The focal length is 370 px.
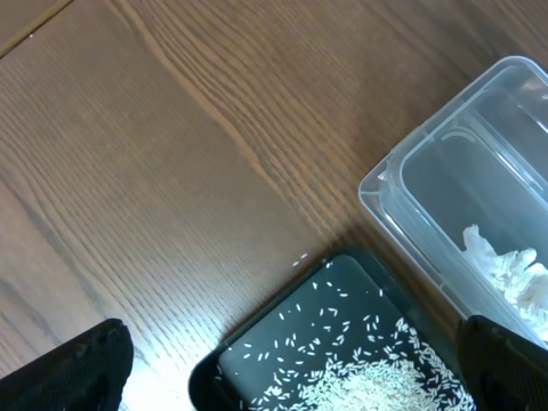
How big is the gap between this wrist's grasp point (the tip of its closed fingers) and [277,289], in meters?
0.253

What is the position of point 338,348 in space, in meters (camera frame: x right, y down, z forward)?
(0.058, 0.129, 0.330)

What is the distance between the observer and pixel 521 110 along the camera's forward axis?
1.153ft

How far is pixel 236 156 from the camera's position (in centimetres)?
36.2

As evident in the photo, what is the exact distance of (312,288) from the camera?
1.110 feet

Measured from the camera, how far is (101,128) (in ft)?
1.226

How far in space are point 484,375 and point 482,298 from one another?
0.277 meters

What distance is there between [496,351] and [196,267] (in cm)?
30.1

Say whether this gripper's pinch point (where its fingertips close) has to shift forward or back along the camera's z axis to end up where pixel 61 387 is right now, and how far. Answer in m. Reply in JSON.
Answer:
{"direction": "back", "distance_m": 0.026}

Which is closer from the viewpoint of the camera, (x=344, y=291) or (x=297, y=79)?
(x=344, y=291)

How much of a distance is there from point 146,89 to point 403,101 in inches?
10.07

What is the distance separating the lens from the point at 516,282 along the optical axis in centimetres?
29.7

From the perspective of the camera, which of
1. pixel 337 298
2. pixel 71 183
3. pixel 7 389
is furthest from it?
pixel 71 183

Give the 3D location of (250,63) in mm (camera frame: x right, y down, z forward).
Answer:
(-23, -143, 373)

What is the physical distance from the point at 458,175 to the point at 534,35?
168 mm

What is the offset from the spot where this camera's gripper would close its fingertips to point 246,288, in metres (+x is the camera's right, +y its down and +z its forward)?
(-0.029, 0.043, 0.251)

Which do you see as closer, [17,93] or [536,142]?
[536,142]

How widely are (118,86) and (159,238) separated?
0.159 meters

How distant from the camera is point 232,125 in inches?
14.43

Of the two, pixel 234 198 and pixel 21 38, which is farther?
pixel 21 38

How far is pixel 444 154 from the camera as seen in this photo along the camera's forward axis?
35.1 centimetres

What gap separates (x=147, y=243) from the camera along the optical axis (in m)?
0.357

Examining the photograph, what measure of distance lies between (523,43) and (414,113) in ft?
0.443

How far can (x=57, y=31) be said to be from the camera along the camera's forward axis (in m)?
0.389

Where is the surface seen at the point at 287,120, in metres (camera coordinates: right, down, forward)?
(0.013, -0.083, 0.364)

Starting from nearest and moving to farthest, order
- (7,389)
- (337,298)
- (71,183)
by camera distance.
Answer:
(7,389) → (337,298) → (71,183)

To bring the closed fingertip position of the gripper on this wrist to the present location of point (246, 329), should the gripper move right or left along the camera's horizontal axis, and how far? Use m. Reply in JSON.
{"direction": "left", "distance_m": 0.029}
